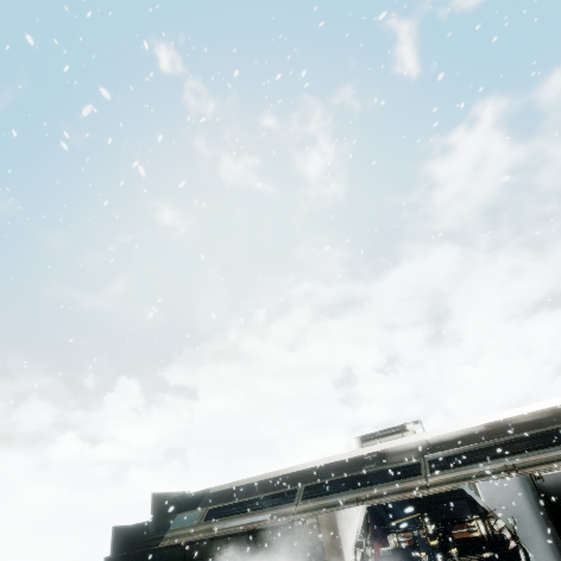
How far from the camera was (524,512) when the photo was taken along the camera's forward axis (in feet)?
23.2

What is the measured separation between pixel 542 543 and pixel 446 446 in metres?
3.69

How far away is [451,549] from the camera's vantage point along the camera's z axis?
12654mm

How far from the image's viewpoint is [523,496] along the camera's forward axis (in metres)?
7.26

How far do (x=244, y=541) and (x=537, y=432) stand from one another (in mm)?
7813

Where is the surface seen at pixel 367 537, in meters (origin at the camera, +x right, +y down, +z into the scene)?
(2.05, 6.21, 8.56)

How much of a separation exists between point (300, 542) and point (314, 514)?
2.54 ft

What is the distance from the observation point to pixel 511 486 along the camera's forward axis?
7338 mm

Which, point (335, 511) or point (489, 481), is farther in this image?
point (335, 511)

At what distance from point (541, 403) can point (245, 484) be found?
9.92 metres

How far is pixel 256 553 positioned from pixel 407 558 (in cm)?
875

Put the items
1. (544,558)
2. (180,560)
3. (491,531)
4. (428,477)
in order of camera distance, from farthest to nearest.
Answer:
(491,531) > (180,560) > (428,477) > (544,558)

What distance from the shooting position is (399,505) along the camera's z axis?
47.7 feet

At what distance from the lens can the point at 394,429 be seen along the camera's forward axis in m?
14.5

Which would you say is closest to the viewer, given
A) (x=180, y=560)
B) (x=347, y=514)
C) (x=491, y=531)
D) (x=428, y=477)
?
(x=347, y=514)

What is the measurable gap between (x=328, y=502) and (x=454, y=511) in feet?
26.6

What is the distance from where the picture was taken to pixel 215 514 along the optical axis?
1614cm

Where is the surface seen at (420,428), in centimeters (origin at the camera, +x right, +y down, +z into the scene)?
(520, 573, 1406)

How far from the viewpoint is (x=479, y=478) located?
817cm

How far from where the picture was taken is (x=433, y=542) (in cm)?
1312

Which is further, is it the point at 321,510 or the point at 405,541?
the point at 405,541

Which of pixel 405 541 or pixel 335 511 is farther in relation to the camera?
pixel 405 541

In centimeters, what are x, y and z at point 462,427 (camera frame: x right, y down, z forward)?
(537, 449, 1116)
